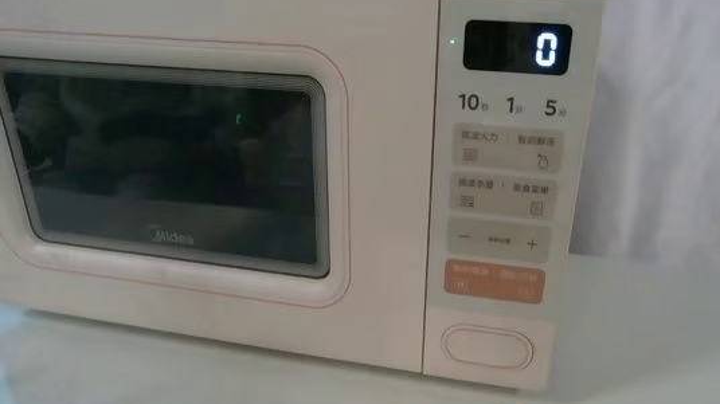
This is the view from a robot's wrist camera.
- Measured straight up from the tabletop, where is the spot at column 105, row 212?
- ~3.9 in
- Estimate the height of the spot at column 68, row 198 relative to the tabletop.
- ~4.1 in
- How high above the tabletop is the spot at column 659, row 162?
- ~3.6 in
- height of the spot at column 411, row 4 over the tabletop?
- ~9.3 in
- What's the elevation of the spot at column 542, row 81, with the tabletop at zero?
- ~8.0 in
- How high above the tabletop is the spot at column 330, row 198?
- ~5.0 in
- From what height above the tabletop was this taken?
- ~9.0 in
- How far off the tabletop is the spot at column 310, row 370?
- ~0.0 in
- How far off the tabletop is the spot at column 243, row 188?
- ~5.0 in
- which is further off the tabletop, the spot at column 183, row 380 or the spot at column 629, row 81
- the spot at column 629, row 81
